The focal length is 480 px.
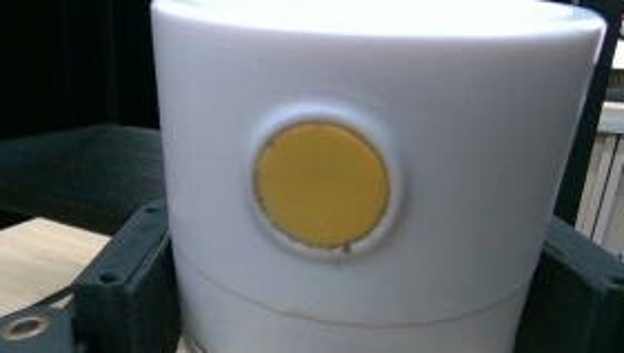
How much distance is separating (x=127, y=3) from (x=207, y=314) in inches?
58.21

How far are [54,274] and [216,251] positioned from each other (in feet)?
1.58

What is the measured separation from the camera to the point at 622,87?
1.50 meters

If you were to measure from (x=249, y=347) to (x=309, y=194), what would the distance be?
0.02 meters

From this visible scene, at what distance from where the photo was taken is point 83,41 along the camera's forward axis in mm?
1348

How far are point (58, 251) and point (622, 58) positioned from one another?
1.58 metres

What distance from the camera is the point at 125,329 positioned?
6.6 centimetres

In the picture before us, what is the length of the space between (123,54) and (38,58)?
0.22 meters

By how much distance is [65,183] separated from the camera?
254 millimetres

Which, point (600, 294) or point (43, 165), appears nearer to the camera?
point (600, 294)

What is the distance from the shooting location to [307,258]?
0.177ft

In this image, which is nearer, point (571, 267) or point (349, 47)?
point (349, 47)

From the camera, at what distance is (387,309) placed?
5.5 centimetres

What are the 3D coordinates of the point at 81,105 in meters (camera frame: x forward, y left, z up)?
(1.369, 0.667, 0.205)

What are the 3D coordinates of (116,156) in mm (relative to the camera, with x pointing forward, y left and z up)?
(315, 130, 13)

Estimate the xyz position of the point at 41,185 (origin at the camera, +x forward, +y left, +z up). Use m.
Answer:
(0.248, 0.144, -0.005)

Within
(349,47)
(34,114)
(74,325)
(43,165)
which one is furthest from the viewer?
(34,114)

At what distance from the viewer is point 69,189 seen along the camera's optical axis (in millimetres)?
244

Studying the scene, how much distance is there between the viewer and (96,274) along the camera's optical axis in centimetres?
6.8

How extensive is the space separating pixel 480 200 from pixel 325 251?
0.02m

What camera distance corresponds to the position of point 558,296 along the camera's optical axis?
0.247ft

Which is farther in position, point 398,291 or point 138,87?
point 138,87

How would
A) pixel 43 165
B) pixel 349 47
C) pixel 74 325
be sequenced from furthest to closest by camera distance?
pixel 43 165
pixel 74 325
pixel 349 47
